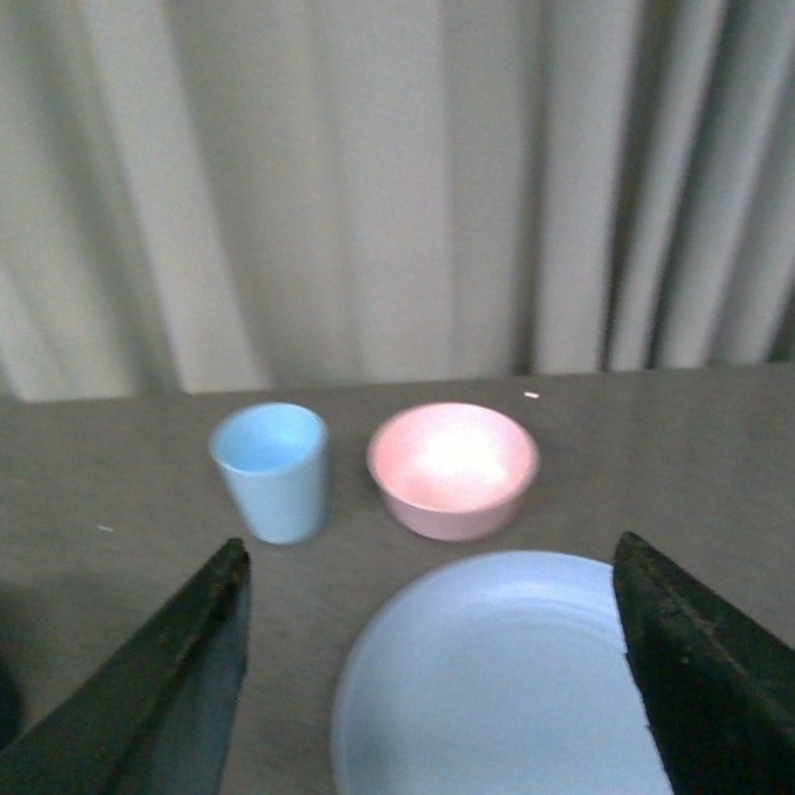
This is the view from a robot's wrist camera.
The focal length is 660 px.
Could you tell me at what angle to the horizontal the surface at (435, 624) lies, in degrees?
36
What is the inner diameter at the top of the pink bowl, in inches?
4.5
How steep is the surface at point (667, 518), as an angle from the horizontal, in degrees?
0
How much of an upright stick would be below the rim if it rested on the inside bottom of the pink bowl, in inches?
1.6
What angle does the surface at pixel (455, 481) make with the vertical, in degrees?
87
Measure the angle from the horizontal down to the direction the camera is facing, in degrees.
35
